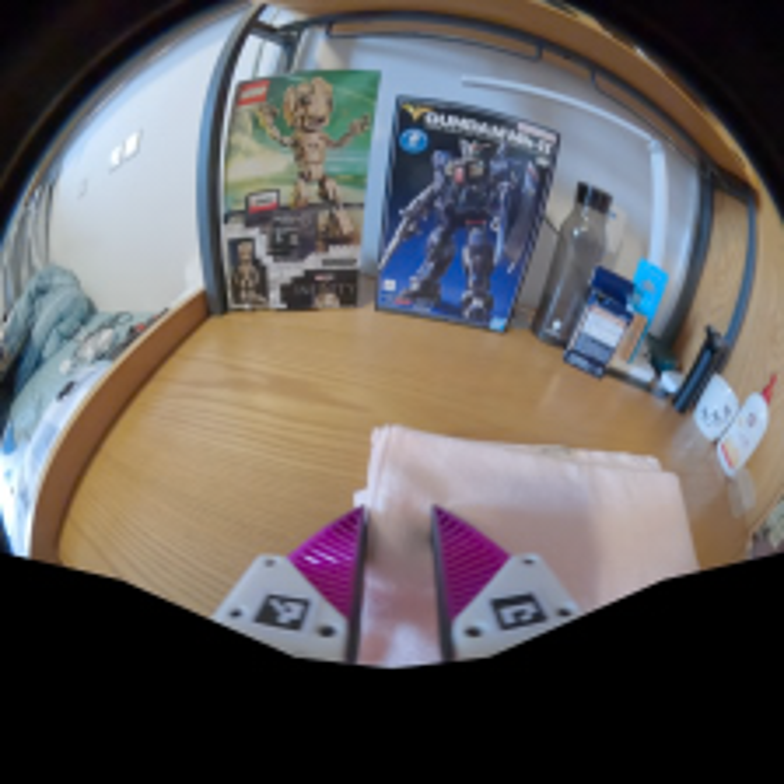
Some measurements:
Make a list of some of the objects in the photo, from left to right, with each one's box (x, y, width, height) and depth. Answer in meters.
1. Gundam model kit box: [224, 70, 158, 238]; 0.270 m
2. pink folded towel: [354, 427, 346, 241]; 0.190 m
3. Gundam model kit box: [374, 98, 186, 234]; 0.298 m
4. gray transparent bottle: [532, 182, 80, 164]; 0.329 m
5. dark blue box: [564, 266, 70, 112]; 0.318 m

